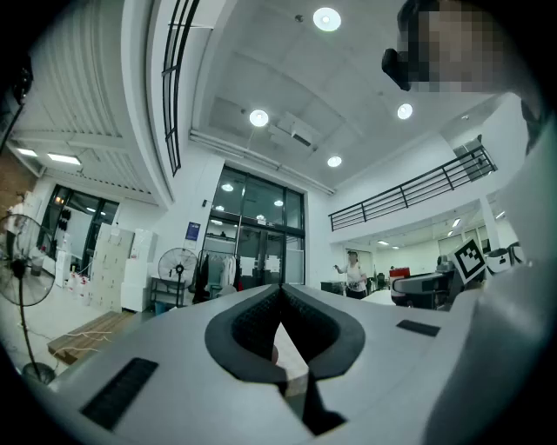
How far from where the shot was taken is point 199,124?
11.007 ft

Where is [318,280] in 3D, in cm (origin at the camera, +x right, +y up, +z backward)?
(156.9, -233.3, -493.5)

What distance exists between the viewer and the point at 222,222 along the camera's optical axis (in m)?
3.945

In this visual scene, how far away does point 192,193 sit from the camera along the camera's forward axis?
3363 millimetres

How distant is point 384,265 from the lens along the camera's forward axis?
7128 mm

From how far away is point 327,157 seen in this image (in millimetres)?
5474

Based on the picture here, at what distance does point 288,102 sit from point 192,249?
212.04 inches

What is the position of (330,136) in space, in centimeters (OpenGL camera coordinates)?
(206.6, 346.2, -458.3)

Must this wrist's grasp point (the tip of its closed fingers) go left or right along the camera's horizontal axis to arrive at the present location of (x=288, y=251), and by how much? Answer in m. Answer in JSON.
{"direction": "right", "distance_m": 0.359}

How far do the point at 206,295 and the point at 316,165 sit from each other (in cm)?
671.2

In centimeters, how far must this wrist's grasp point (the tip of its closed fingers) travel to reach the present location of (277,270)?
472.3

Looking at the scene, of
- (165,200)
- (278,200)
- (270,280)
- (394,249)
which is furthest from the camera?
(394,249)

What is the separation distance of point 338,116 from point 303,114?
51.42 inches

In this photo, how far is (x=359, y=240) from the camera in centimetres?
525.1

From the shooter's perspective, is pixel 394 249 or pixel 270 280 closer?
pixel 270 280

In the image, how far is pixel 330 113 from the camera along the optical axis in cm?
372.5

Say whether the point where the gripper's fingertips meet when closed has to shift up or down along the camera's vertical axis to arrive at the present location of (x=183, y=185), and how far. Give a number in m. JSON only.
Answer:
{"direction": "up", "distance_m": 1.122}

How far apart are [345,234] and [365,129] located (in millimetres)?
4423

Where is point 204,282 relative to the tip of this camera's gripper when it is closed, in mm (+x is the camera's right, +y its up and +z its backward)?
(-1866, -1453, -2744)

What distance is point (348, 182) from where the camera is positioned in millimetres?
6033

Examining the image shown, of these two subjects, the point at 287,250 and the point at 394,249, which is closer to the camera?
the point at 287,250

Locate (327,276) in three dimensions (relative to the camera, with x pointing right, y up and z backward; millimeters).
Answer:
(2099, -2356, -5270)

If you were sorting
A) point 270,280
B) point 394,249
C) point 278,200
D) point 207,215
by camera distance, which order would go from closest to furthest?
point 207,215
point 270,280
point 278,200
point 394,249

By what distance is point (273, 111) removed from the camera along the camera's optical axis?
12.465 ft

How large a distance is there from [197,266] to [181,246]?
0.660 m

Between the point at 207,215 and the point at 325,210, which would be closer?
the point at 207,215

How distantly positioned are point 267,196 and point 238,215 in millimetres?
1583
